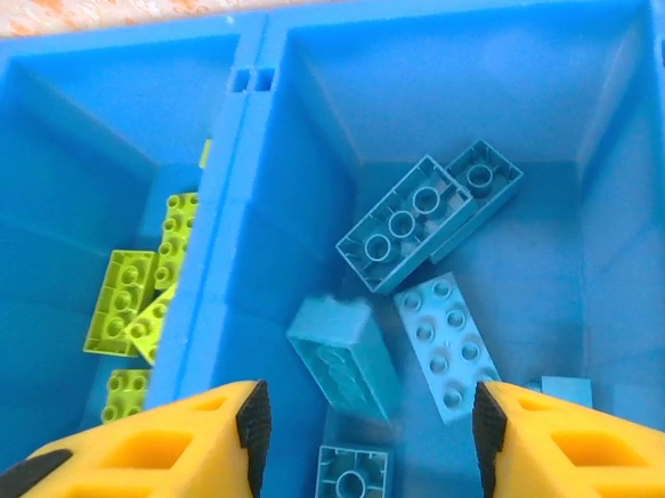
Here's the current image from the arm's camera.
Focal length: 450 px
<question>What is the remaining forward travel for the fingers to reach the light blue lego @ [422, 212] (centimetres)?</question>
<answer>about 13.1 cm</answer>
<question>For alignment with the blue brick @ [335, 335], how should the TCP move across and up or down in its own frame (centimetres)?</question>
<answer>1.4 cm left / 4.1 cm down</answer>
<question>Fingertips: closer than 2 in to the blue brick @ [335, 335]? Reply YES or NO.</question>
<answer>NO</answer>
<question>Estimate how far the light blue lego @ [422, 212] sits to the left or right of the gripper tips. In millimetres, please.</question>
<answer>25 mm right</answer>
